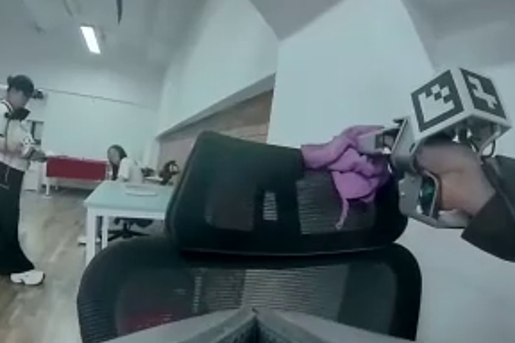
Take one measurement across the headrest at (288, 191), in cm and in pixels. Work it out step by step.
Actual size ≈ 15.4 cm
Edge pixels: (284, 256), (292, 149)
Apparent size = sqrt((292 - 284)^2 + (256 - 149)^2) = 107 px
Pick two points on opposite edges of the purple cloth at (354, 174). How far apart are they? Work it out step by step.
Actual size ≈ 11.0 cm
Edge pixels: (338, 134), (365, 202)
Apparent size = sqrt((365 - 338)^2 + (202 - 134)^2) = 73 px
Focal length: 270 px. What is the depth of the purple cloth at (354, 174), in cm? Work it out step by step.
Depth = focal length * actual size / apparent size = 270 * 11.0 / 73 = 40.7 cm
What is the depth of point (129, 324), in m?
0.258
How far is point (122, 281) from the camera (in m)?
0.268
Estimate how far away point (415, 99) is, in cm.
25.9
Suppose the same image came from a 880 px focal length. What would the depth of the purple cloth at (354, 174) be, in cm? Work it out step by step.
Depth = focal length * actual size / apparent size = 880 * 11.0 / 73 = 132.6 cm
